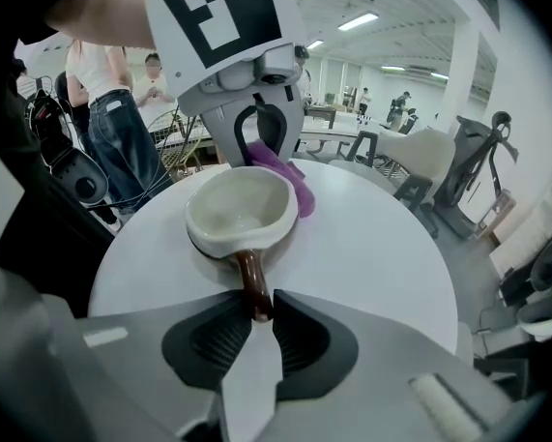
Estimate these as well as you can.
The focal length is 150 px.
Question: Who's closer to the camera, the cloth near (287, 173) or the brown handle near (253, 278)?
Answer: The brown handle.

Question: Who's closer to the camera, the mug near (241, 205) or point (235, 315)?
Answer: Point (235, 315).

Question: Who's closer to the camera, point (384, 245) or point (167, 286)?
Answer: Point (167, 286).

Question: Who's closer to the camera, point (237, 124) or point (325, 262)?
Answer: Point (237, 124).

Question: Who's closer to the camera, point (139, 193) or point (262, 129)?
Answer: Point (262, 129).

